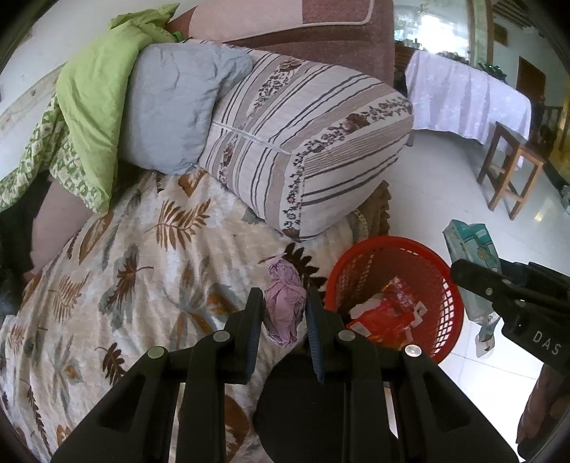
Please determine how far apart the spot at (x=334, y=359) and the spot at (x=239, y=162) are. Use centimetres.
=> ~38 cm.
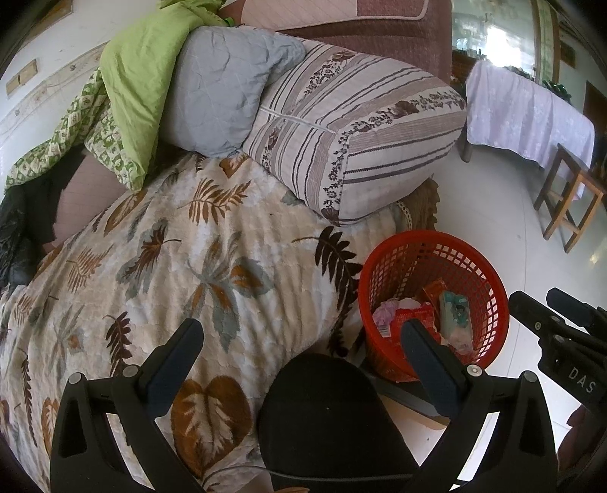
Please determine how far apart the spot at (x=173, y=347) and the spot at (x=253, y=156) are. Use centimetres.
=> ~53 cm.
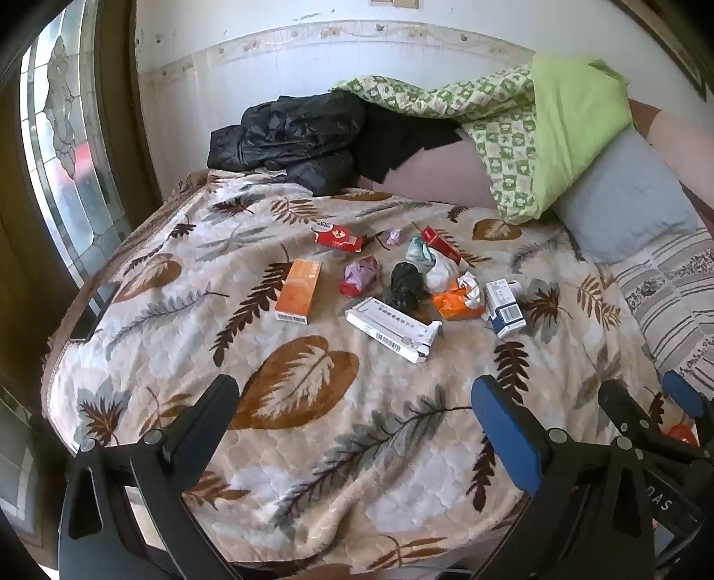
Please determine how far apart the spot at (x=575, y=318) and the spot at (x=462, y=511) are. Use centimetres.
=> ~37 cm.
